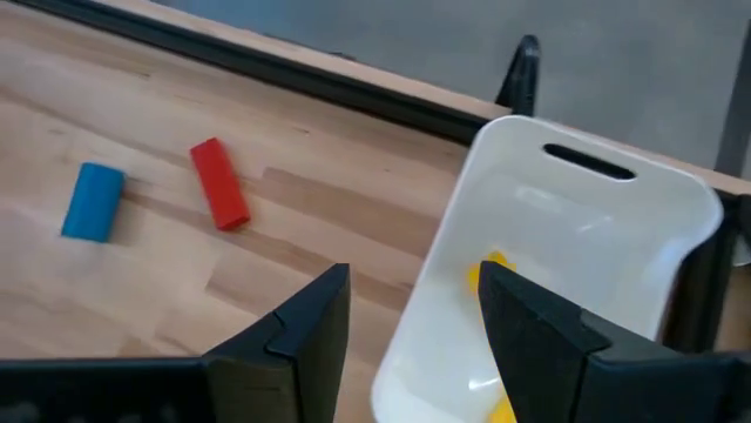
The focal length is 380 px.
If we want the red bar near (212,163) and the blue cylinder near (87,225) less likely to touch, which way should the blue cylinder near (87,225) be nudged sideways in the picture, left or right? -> left
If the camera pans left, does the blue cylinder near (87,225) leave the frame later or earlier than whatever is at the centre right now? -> later
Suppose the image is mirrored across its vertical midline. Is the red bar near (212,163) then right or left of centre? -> right
